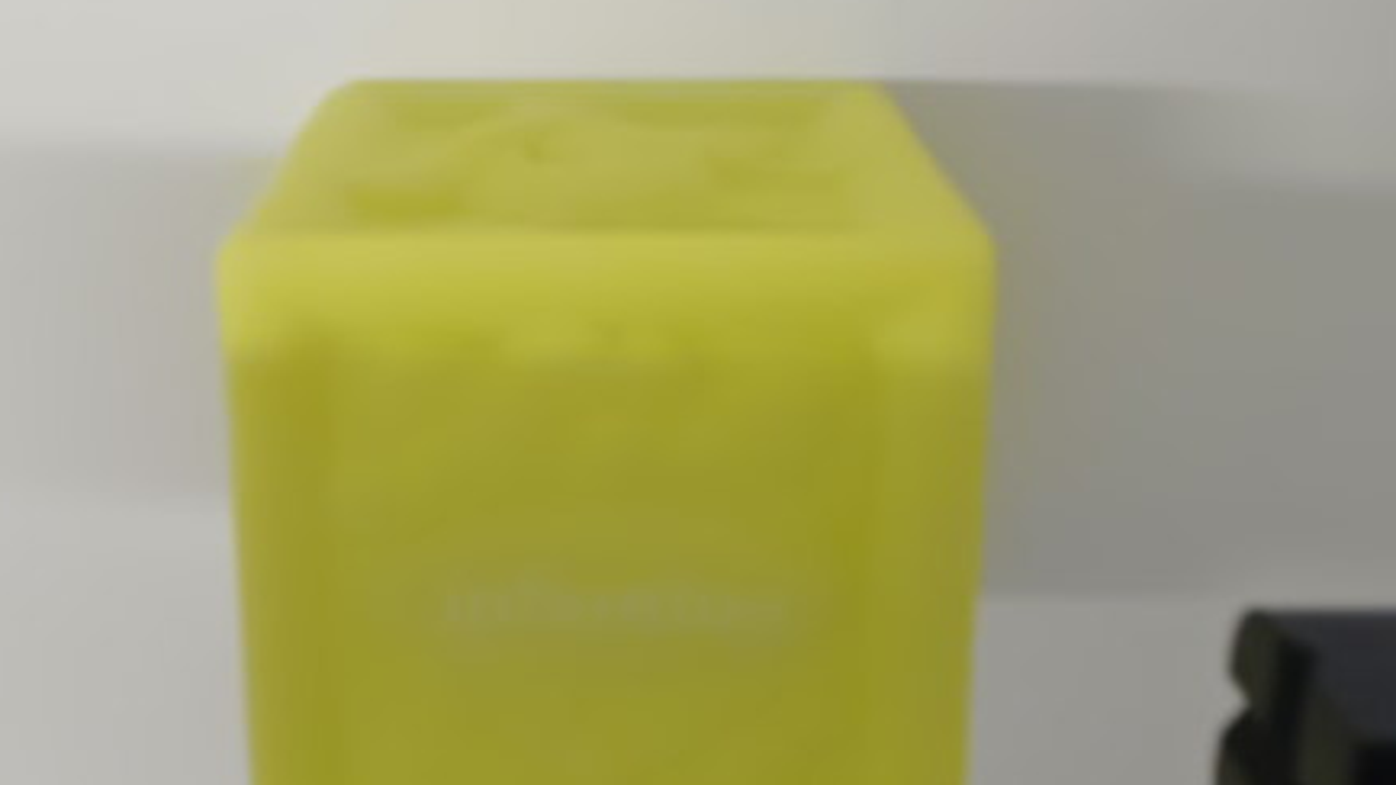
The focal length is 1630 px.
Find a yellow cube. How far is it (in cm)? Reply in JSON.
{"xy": [609, 368], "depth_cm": 11.2}
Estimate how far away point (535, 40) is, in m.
0.159
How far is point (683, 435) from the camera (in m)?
0.114
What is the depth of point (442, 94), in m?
0.155
